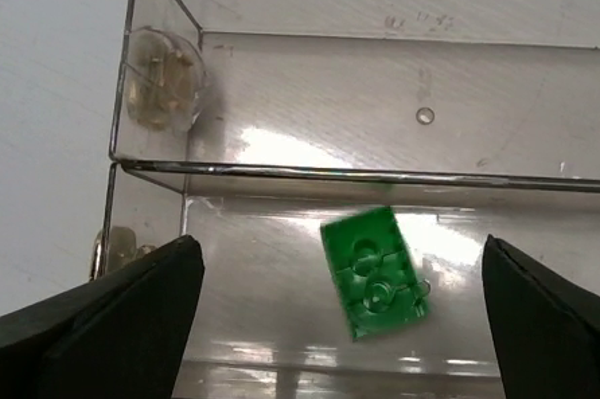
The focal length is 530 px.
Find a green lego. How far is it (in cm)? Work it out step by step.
Location: (382, 292)
Edges: (357, 215), (395, 326)
Size in pixels = sqrt((395 - 357)**2 + (326 - 215)**2) = 117 px
Physical size ~ 4.9 cm
Distance = focal length * physical size / size in pixels = 530 * 4.9 / 117 = 22.2 cm
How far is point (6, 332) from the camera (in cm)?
8.0
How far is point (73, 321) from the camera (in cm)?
8.6
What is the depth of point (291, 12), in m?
0.230
